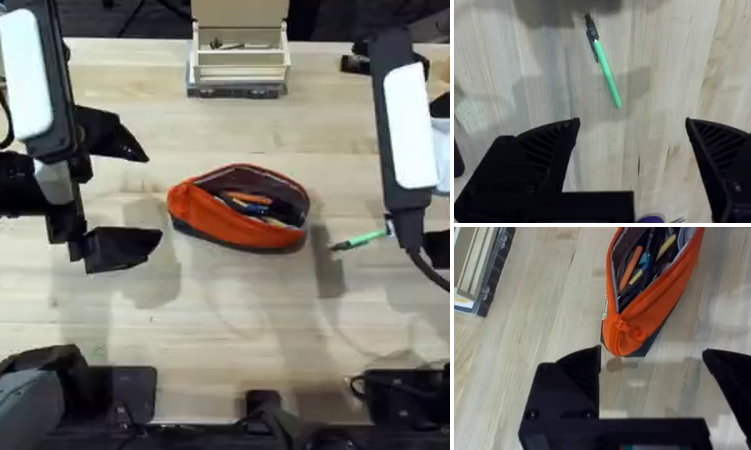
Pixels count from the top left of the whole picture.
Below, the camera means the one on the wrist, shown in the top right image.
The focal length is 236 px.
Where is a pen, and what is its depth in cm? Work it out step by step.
Pixel: (605, 72)
Edge pixels: (585, 15), (618, 107)
Apparent size = sqrt((618 - 585)**2 + (107 - 15)**2) = 98 px
Real size ~ 14.2 cm
Distance from the camera = focal length * real size / apparent size = 236 * 14.2 / 98 = 34.2 cm
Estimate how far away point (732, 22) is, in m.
0.372
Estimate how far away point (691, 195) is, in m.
0.563
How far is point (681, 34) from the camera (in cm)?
35.4
